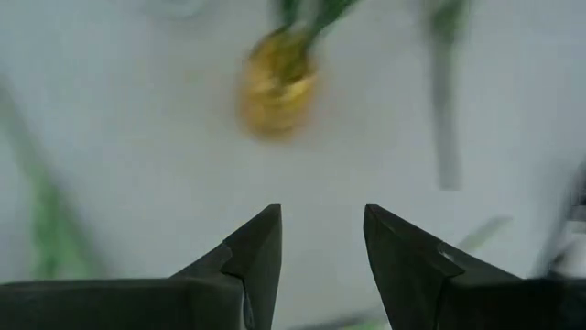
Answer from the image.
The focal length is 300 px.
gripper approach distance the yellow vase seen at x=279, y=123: 18.6 cm
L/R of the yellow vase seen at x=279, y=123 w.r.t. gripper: Left
